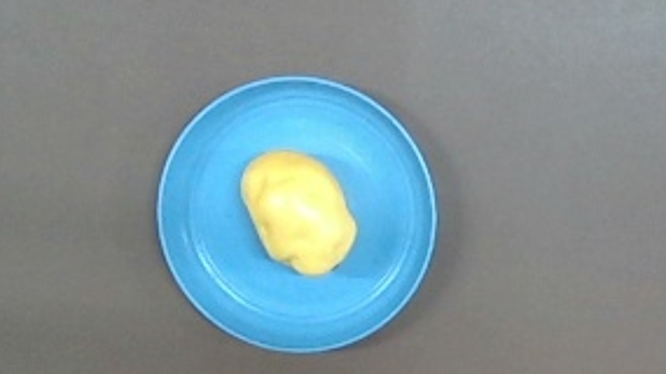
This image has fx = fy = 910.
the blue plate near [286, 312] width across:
200 millimetres
